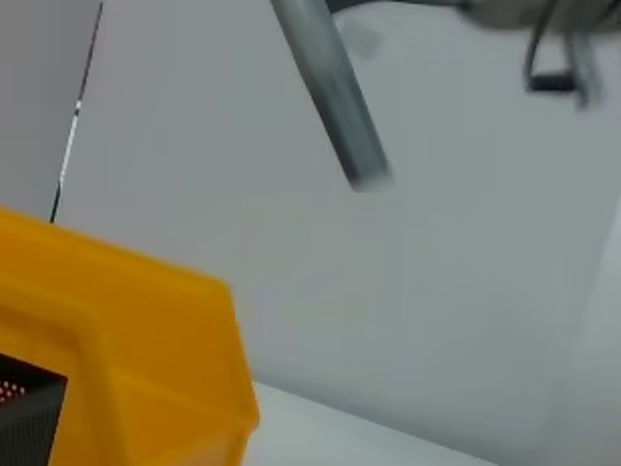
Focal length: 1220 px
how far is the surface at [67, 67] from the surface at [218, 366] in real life ~38.7 centimetres.
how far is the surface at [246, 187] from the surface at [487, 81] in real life ~18.8 centimetres.
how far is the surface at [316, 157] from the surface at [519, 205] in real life ~14.7 centimetres.
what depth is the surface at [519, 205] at ~85.9 centimetres.
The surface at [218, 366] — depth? ~59.5 centimetres.
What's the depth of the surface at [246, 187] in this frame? ~90.4 centimetres.
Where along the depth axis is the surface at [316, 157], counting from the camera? ~88.9 centimetres.
